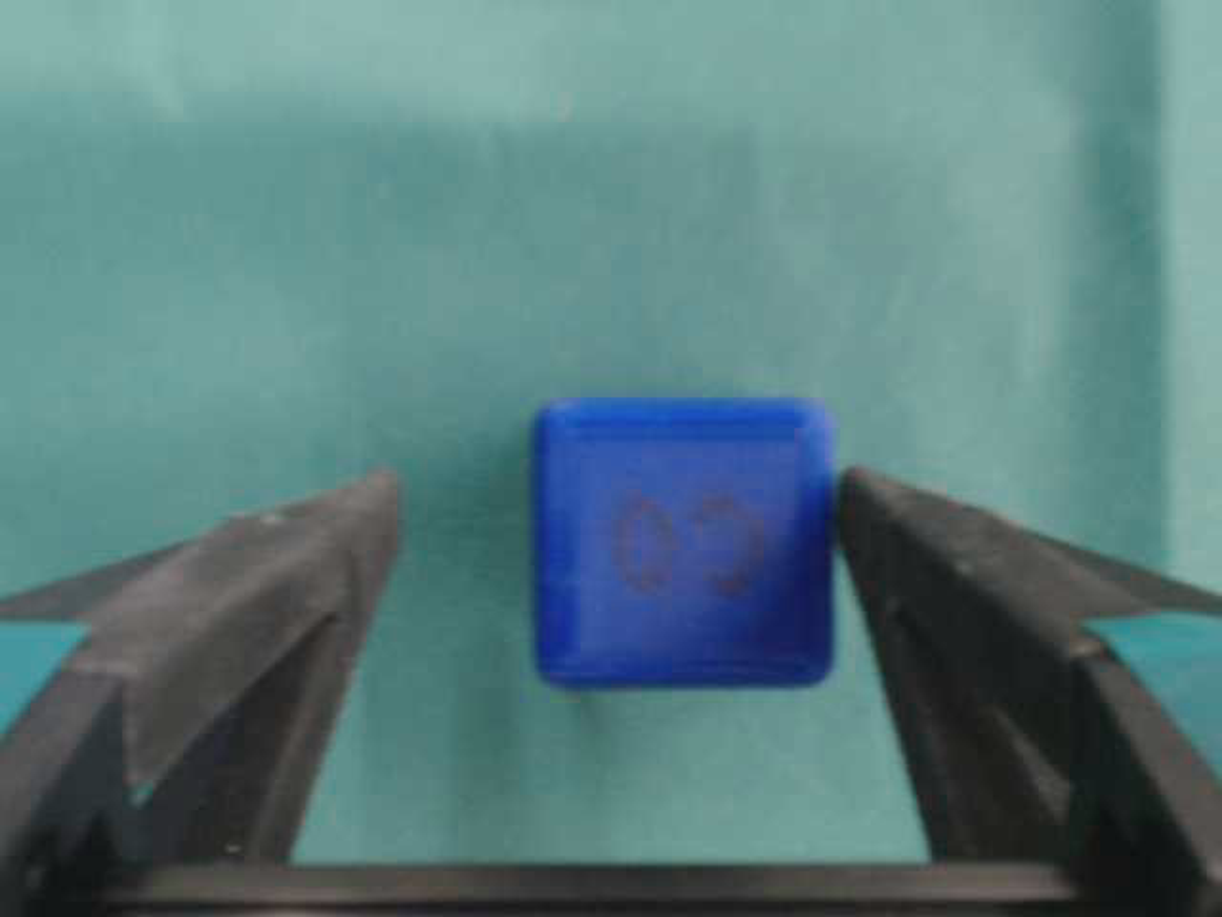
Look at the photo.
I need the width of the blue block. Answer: 3.8 centimetres
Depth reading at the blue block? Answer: 15.3 centimetres
